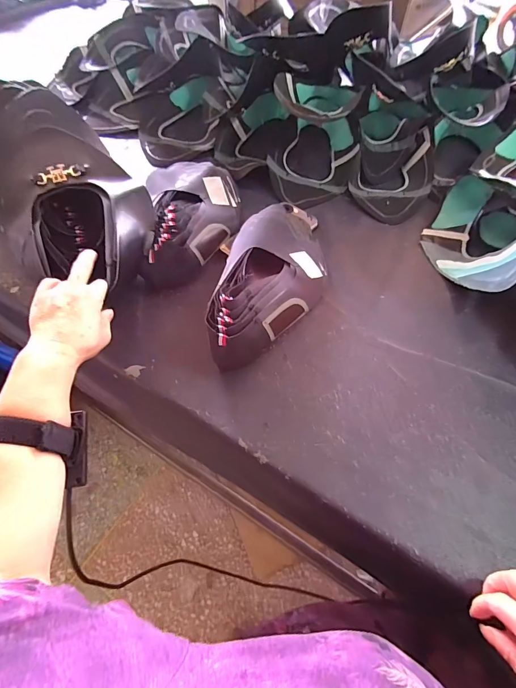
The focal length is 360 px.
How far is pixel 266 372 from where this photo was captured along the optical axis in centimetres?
43.1

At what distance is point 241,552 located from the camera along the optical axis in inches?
37.80

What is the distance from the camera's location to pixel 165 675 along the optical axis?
7.33 inches

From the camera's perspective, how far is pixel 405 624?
431mm

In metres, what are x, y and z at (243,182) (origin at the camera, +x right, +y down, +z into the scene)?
(-0.026, -0.289, 0.650)

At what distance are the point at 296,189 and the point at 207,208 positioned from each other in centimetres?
19.8

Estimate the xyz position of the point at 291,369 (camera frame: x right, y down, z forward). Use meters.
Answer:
(0.040, 0.030, 0.435)

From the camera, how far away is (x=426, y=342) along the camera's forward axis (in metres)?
0.466

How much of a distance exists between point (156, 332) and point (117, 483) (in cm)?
77.7

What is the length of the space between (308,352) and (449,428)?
0.177m

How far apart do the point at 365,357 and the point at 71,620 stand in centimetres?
36.8

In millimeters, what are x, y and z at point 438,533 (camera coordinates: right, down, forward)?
(170, 179, 342)

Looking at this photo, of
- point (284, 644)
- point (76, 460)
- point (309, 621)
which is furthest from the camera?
point (309, 621)

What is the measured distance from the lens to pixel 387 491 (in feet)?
1.182

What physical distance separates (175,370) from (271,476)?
0.163m

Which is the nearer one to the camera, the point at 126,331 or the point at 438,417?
the point at 438,417

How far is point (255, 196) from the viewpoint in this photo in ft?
2.089

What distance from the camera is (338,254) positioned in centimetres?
56.3

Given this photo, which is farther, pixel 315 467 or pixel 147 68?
pixel 147 68

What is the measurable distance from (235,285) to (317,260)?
155 mm

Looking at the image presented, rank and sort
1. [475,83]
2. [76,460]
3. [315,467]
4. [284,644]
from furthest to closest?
1. [475,83]
2. [315,467]
3. [76,460]
4. [284,644]

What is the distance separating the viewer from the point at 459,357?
45.3cm

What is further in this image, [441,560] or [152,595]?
[152,595]
